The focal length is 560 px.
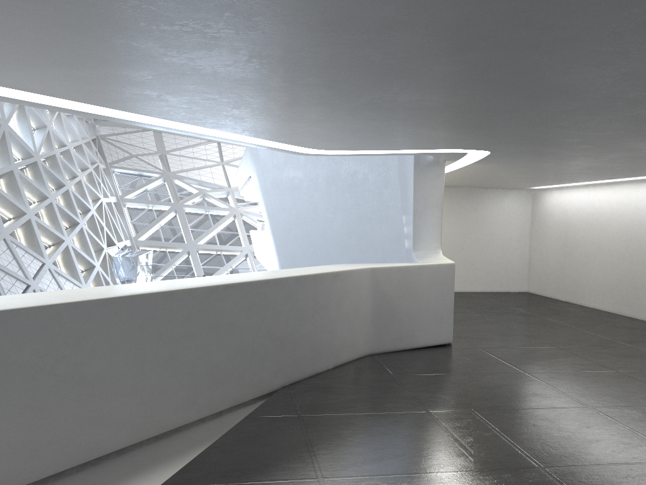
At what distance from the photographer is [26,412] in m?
5.23

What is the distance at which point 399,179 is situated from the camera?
16.1 meters

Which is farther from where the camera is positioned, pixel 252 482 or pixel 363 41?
pixel 252 482

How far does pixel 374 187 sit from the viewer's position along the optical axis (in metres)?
17.1

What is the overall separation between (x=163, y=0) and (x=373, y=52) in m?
1.72

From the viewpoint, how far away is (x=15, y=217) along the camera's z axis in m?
27.1

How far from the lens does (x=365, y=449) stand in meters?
6.22

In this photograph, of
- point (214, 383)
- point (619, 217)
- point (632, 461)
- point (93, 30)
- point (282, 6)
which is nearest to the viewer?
point (282, 6)

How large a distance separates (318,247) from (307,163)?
3086 mm

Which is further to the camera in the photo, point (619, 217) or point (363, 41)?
point (619, 217)

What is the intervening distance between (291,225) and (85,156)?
29598mm

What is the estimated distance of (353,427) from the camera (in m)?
6.87

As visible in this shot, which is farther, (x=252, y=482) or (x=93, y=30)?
(x=252, y=482)

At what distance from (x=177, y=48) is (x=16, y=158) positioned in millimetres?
31530

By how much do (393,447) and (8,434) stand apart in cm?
389

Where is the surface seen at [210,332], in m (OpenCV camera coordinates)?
(-1.44, 1.15, 7.16)

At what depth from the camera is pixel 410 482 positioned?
5.47m

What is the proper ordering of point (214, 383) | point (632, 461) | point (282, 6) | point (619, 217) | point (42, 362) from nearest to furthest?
point (282, 6) < point (42, 362) < point (632, 461) < point (214, 383) < point (619, 217)

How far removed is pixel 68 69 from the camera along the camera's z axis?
4873 millimetres

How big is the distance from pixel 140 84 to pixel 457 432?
5.29 meters

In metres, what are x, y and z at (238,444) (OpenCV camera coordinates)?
(-0.94, 2.26, 6.27)

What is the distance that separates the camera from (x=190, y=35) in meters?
4.02

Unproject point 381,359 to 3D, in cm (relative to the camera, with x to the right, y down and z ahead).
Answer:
(109, 215, 1029)
